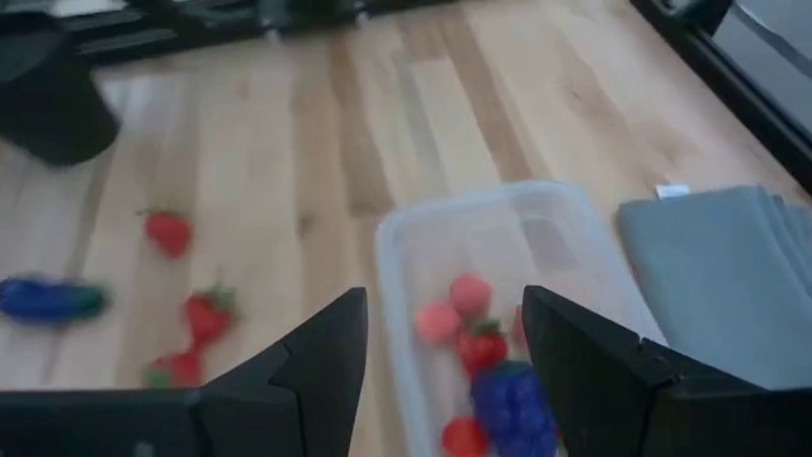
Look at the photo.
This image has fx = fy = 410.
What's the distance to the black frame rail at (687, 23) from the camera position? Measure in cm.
Roughly 42.4 cm.
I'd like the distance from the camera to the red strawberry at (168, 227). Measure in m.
Roughly 0.318 m.
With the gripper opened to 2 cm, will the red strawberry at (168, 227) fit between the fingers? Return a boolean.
False
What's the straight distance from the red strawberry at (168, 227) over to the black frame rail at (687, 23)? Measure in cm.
Roughly 53.1 cm.
